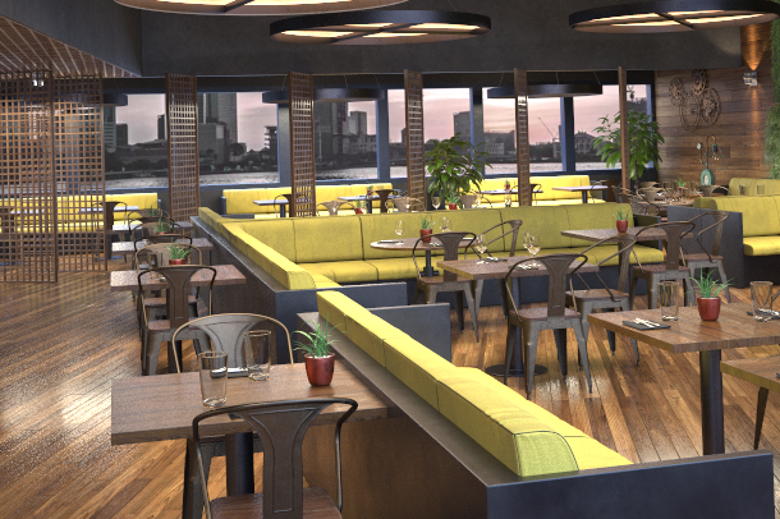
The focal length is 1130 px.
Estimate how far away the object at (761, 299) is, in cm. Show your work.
Edge pixels: (761, 281), (761, 321)
Real size ≈ 18.6 cm
Size in the image = 321 − 281 = 40 px
Depth = focal length × real size / size in the image = 1130 × 18.6 / 40 = 525.5 cm
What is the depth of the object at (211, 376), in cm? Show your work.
Edge pixels: (212, 350), (214, 408)
Real size ≈ 20.1 cm
Size in the image = √((214 − 212)² + (408 − 350)²) = 58 px
Depth = focal length × real size / size in the image = 1130 × 20.1 / 58 = 391.6 cm
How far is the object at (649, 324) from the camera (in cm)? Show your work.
Edge pixels: (624, 318), (669, 328)
Real size ≈ 21.4 cm
Size in the image = √((669 − 624)² + (328 − 318)²) = 46 px
Depth = focal length × real size / size in the image = 1130 × 21.4 / 46 = 525.7 cm
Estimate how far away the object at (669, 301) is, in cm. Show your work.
Edge pixels: (669, 280), (669, 322)
Real size ≈ 19.9 cm
Size in the image = 322 − 280 = 42 px
Depth = focal length × real size / size in the image = 1130 × 19.9 / 42 = 535.4 cm
